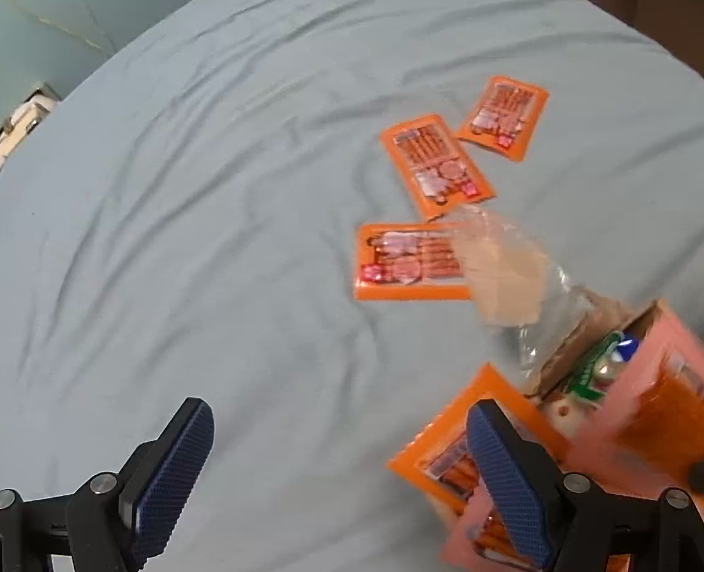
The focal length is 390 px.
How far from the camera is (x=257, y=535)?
0.217m

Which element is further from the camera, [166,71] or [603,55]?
[166,71]

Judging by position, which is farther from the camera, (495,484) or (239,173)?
(239,173)

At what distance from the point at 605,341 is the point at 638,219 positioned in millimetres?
134

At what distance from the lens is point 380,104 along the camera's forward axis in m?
0.340

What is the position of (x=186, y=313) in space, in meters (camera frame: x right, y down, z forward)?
(-0.136, 0.022, 0.297)

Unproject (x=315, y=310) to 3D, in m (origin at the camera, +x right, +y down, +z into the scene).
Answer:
(-0.026, 0.018, 0.274)

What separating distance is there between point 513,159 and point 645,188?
121mm

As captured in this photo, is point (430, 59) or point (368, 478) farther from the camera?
point (430, 59)

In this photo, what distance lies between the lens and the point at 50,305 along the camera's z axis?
13.54 inches

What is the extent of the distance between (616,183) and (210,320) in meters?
0.350

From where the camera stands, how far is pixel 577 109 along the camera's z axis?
0.956ft

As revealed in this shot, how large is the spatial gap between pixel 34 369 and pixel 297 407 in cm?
32.3

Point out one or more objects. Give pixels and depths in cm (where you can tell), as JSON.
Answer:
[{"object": "box", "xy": [604, 322], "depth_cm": 17.9}, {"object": "crumpled clear plastic bag", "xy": [510, 272]}, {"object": "orange packet", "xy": [447, 448], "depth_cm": 16.4}, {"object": "blue bed sheet", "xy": [158, 184], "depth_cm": 36.9}]

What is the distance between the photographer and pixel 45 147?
52.1 cm

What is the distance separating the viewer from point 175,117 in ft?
1.363

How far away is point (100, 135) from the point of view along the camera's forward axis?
458 mm

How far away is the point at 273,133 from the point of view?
357 millimetres
